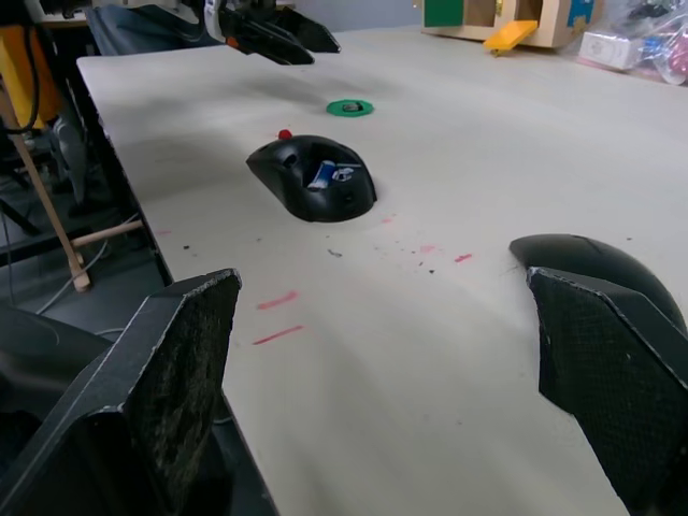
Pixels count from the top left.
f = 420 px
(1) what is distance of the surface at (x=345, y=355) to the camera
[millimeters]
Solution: 178 millimeters.
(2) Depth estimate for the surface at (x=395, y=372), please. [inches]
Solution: 6.7 inches.
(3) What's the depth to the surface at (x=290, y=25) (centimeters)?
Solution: 41.2 centimeters.
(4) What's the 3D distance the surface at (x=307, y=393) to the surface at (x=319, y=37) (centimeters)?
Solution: 38.6 centimeters.
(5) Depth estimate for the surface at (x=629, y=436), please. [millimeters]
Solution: 68 millimeters.
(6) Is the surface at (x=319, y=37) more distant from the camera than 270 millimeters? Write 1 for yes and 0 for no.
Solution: 1
